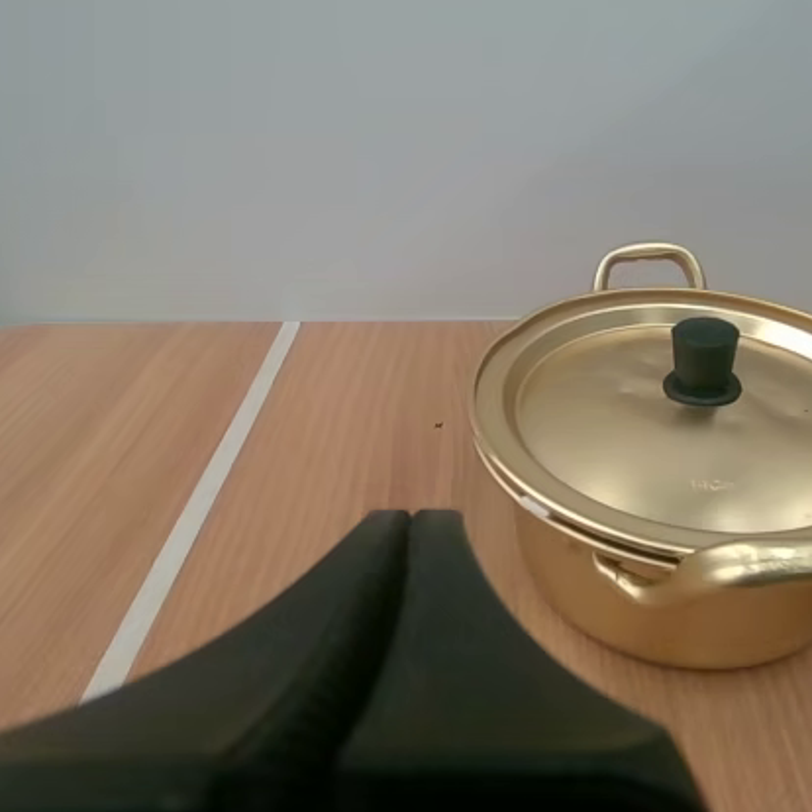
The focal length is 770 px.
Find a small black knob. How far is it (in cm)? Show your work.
Pixel: (703, 359)
Endpoints: (702, 316), (702, 406)
Size in pixels = 406 - 316 = 90 px
Actual size ~ 3.3 cm
Distance = focal length * actual size / size in pixels = 770 * 3.3 / 90 = 28.2 cm
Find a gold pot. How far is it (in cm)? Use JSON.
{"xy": [718, 599], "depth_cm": 22.4}
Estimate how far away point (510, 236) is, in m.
0.466
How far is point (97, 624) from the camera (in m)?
0.284
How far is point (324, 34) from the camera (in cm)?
40.5
